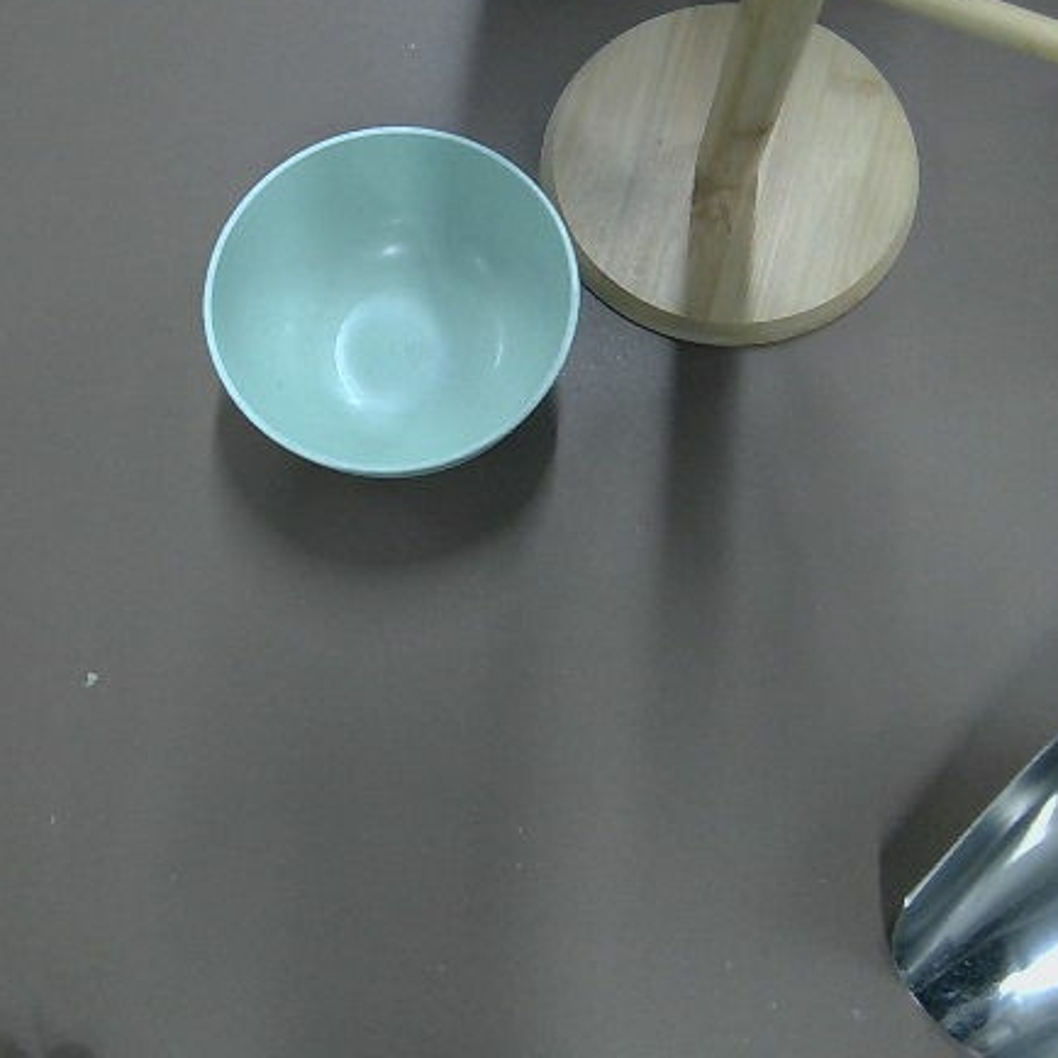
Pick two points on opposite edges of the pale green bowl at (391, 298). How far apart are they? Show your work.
Real span ≈ 13.2 cm
Opposite edges: (203, 302), (578, 302)
Span in pixels = 578 − 203 = 375 px
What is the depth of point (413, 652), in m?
0.42
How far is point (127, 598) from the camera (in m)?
0.43
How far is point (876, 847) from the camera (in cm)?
39.1
